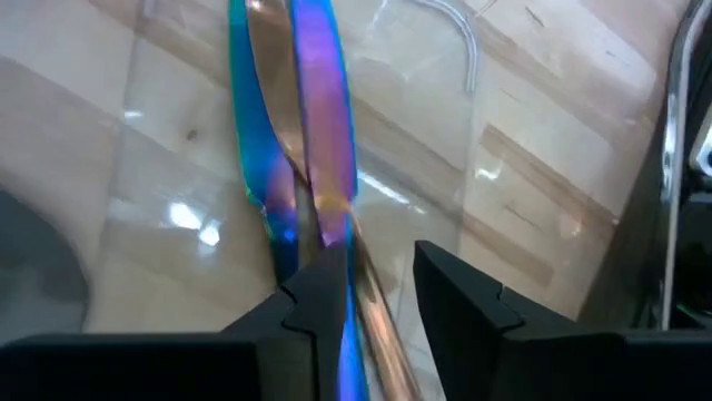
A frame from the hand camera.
**What's the camera's distance to the point at 628,261? (Unit: inches) Answer in a sentence.**
In camera coordinates, the point at 628,261 has a depth of 7.7 inches.

**Could you estimate how far the point at 406,33 is from the camera? (Unit: inches) Answer in a sentence.**
From the lens, the point at 406,33 is about 6.6 inches away.

**How far off is the point at 63,75 from whoever took this picture? (Unit: inches) Answer in a sentence.**
Looking through the camera, the point at 63,75 is about 5.2 inches away.

